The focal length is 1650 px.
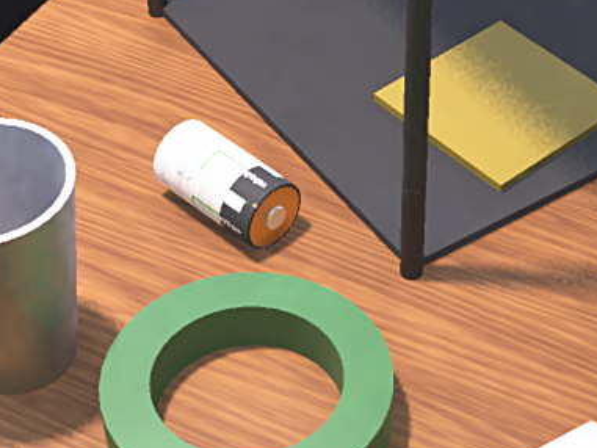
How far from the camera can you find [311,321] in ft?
2.190

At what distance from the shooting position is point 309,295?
67.8cm

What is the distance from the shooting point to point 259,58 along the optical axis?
818mm

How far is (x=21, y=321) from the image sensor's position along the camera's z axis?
641 mm

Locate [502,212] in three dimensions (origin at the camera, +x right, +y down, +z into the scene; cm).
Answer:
(9.1, -0.5, 73.6)

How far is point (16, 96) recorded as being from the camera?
810 millimetres

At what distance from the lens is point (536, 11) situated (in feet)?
2.754

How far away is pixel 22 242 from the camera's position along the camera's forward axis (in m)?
0.608

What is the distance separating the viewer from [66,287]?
65.0 centimetres

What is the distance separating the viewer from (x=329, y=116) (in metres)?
0.785
